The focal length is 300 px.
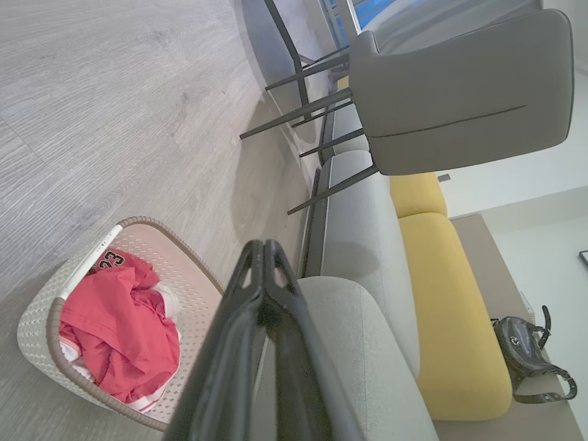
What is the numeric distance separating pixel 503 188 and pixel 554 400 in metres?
1.38

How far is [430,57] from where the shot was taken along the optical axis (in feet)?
2.68

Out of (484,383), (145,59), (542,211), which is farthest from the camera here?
(542,211)

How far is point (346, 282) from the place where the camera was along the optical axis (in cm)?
77.7

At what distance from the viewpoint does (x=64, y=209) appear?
45.0 centimetres

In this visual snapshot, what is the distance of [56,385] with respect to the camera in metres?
0.39

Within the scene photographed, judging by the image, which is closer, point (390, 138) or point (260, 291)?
point (260, 291)

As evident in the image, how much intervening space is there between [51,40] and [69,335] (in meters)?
0.52

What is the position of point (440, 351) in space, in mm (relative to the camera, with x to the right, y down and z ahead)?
(649, 586, 1389)

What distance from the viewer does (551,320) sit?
5.561ft

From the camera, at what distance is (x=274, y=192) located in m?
1.19

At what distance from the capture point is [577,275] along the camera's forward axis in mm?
1790

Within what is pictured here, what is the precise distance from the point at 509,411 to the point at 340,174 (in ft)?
4.32

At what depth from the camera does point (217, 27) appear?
42.30 inches

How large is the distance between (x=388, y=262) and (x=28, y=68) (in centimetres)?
114.0

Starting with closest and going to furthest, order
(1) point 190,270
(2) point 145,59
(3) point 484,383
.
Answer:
(1) point 190,270 → (2) point 145,59 → (3) point 484,383

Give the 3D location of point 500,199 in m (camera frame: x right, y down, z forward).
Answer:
(1.413, -0.144, 2.131)

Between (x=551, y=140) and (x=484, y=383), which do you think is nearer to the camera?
(x=551, y=140)

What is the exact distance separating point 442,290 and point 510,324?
0.39 meters

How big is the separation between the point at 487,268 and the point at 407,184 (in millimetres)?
755

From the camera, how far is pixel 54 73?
1.582ft

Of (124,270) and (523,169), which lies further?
(523,169)

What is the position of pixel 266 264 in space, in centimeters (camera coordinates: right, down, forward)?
(-0.9, 1.4, 9.9)
